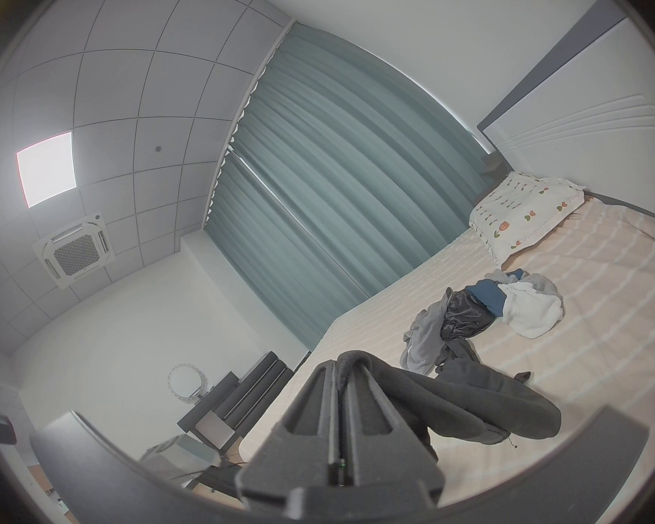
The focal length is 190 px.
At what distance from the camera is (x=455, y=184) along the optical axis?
4.135 feet

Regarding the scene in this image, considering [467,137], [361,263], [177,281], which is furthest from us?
[177,281]

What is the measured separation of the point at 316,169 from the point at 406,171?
84.4cm

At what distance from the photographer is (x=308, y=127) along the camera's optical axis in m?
1.598

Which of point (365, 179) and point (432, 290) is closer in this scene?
point (432, 290)

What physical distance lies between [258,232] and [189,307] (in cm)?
168.6

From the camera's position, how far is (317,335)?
109.83 inches

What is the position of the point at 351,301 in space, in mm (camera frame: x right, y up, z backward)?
(279, -466, -2205)

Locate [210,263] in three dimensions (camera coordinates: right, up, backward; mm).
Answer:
(-1913, -21, -2863)

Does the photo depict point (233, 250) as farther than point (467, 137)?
Yes

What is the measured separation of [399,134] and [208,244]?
3212mm

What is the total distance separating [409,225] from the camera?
156.9 cm

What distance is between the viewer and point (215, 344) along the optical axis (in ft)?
8.372

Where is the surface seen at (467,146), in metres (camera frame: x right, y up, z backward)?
(1.045, 0.876, -1.099)

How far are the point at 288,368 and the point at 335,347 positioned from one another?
1840mm

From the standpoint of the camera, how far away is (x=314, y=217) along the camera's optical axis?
1.975 m

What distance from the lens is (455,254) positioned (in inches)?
38.46

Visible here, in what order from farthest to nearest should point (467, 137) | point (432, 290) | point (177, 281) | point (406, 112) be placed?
point (177, 281) → point (406, 112) → point (467, 137) → point (432, 290)

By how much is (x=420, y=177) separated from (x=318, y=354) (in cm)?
163.6

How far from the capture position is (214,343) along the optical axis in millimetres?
2539

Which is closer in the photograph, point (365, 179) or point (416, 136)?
point (416, 136)

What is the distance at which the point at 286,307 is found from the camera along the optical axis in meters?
2.843

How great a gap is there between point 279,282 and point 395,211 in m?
1.811
